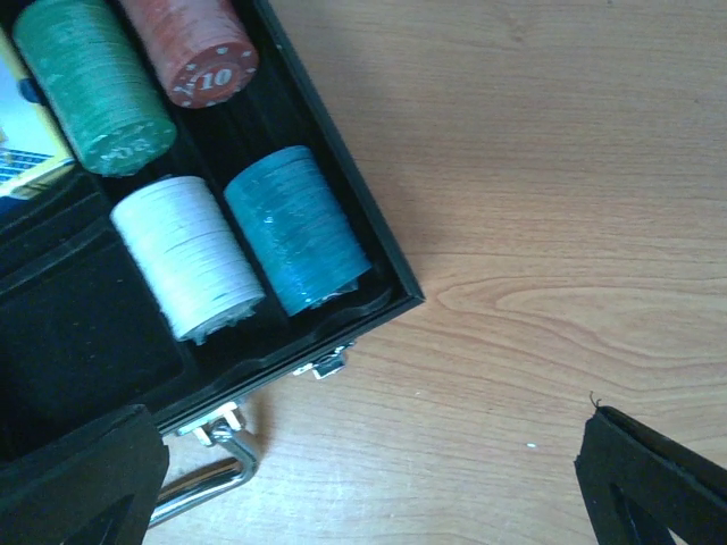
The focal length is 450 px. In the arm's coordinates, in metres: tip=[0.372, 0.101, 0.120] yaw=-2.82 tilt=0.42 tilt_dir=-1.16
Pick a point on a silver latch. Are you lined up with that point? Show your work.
Silver latch: at (329, 363)
Going straight down, the gripper lands at: (380, 337)
Error right in the picture ≈ -0.020 m
Error up in the picture ≈ -0.005 m
Picture right, in the arm's axes = (cos(yaw), sin(yaw)) = (cos(-2.82), sin(-2.82)) = (-0.949, -0.316)
Picture up, in the arm's axes = (-sin(yaw), cos(yaw)) = (0.316, -0.949)
Move = error right × picture right + error up × picture up = -0.020 × (-0.949, -0.316) + (-0.005) × (0.316, -0.949) = (0.017, 0.011) m
Goal = tip + move = (0.372, 0.101) + (0.017, 0.011) = (0.389, 0.112) m
Distance to move = √(0.017² + 0.011²) = 0.02025 m
Lined up (within 0.02 m)? 0.02025 ≥ 0.02, so no
